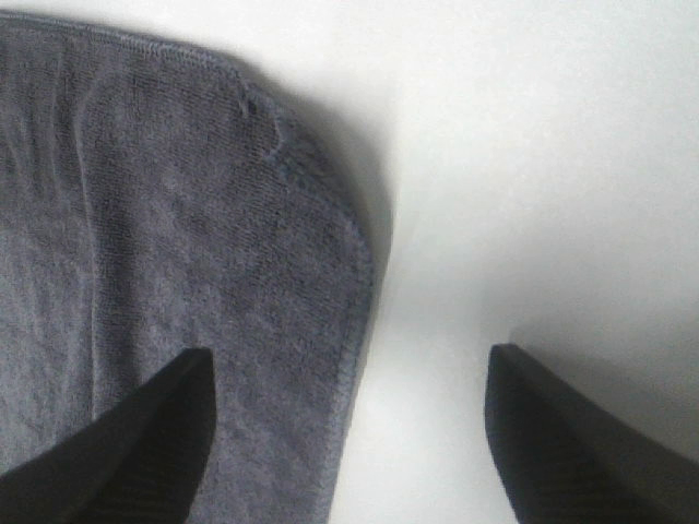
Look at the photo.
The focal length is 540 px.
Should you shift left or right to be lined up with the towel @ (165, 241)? left
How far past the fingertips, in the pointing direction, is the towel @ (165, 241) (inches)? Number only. 3.4
